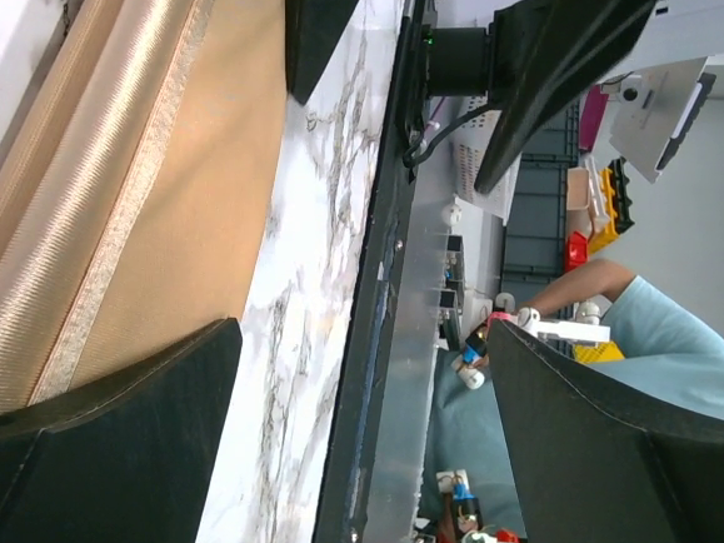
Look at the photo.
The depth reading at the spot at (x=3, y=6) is 0.09 meters.
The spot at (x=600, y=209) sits 2.34 meters from the camera.
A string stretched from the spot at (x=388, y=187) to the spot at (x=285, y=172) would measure 0.21 meters.
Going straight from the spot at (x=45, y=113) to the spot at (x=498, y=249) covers 2.42 meters.
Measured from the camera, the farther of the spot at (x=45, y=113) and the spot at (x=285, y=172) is the spot at (x=285, y=172).
